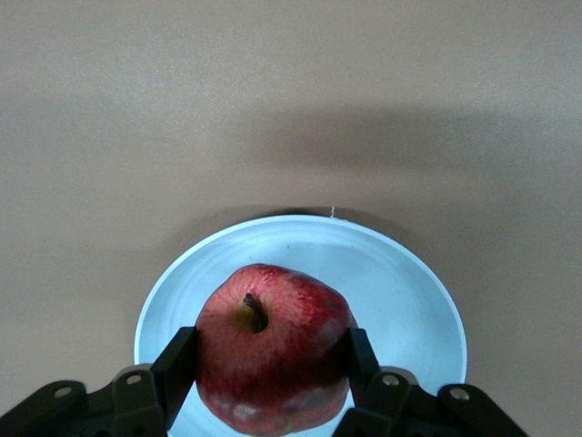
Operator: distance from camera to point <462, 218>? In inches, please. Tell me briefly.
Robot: Point <462, 218> sits about 8.3 inches away.
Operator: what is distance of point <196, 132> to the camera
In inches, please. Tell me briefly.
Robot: About 7.9 inches.
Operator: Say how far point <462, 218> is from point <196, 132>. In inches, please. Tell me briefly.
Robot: It comes to 6.5 inches.
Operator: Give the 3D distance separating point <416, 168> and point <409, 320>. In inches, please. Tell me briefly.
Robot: Best guess: 3.7 inches.
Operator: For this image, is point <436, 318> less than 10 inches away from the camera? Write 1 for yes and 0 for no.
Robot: 1
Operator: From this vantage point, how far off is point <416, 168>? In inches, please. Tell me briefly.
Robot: It's 8.0 inches away.
